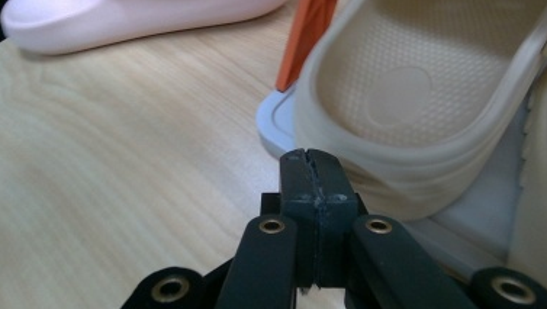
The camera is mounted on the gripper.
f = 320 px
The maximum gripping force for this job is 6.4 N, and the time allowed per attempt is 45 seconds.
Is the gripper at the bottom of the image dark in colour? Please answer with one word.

Yes

The surface at (34, 219) or the surface at (406, 29): which one is nearer the camera?

The surface at (406, 29).

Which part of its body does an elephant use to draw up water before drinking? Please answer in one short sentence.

An elephant uses its trunk to draw up water.

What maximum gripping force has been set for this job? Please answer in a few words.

6.4 N

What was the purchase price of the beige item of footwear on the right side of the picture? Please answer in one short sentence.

The price cannot be determined from the photo.

What's the length of the vector from the surface at (491, 215) to the beige slipper at (438, 95)? Answer in inches.

Approx. 2.3 inches.

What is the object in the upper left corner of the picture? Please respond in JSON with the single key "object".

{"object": "pink slipper"}

